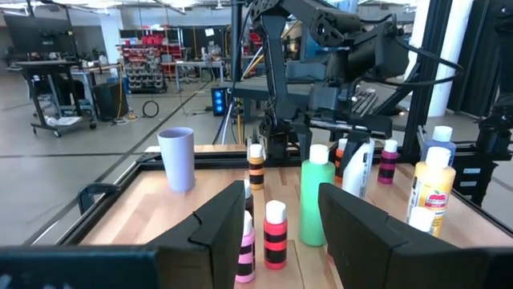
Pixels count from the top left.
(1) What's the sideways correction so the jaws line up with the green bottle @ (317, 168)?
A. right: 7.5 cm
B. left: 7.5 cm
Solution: A. right: 7.5 cm
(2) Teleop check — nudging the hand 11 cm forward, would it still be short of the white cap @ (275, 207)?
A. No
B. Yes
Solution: B. Yes
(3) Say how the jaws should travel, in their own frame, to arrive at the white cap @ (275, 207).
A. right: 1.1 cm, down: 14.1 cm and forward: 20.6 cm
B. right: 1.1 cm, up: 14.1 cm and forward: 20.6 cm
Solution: A. right: 1.1 cm, down: 14.1 cm and forward: 20.6 cm
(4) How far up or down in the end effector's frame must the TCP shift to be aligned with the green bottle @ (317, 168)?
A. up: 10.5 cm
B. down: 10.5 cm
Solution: B. down: 10.5 cm
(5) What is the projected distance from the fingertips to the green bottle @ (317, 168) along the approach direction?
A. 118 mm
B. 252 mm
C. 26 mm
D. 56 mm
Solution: B. 252 mm
